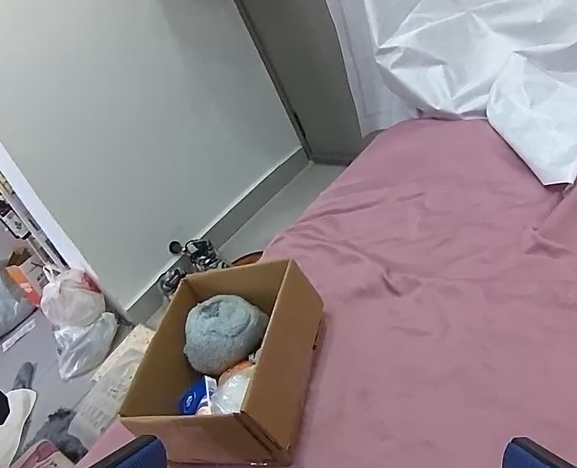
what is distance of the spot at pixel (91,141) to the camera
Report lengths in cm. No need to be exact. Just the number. 147
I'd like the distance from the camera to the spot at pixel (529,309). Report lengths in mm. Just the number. 466
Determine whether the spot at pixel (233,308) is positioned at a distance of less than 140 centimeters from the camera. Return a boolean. True
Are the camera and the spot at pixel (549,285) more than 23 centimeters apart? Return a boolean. True
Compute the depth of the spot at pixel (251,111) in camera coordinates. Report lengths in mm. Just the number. 1842
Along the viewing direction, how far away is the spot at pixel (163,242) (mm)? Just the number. 1683
